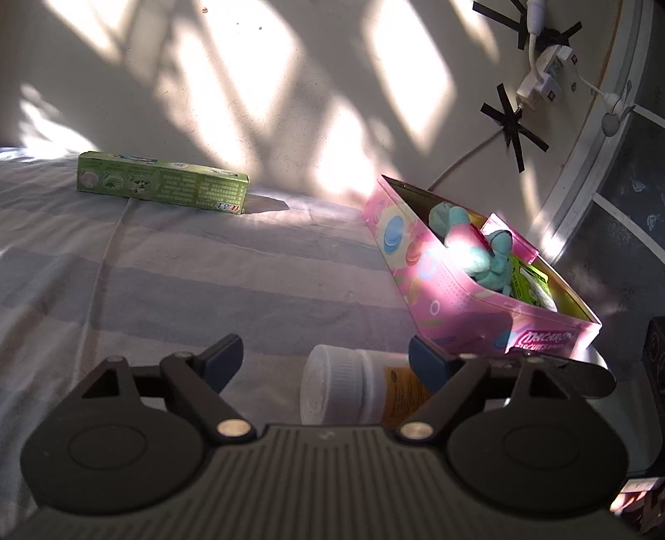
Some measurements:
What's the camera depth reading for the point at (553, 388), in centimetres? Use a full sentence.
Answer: From the lens, the point at (553, 388) is about 6.4 centimeters away.
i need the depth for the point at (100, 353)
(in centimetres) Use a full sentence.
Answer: Along the camera's viewing axis, the point at (100, 353) is 14.0 centimeters out.
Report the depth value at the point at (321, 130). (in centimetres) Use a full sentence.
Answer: From the lens, the point at (321, 130) is about 41.1 centimeters away.
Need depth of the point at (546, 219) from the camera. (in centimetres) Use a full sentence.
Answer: From the lens, the point at (546, 219) is about 61.3 centimeters away.
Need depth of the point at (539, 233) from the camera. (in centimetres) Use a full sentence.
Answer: From the viewpoint of this photo, the point at (539, 233) is 63.0 centimeters away.
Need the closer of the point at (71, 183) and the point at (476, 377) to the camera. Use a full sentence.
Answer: Between the point at (71, 183) and the point at (476, 377), the one closer to the camera is the point at (476, 377).
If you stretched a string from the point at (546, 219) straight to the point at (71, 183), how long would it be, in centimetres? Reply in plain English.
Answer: Straight-line distance, the point at (546, 219) to the point at (71, 183): 90.8 centimeters.
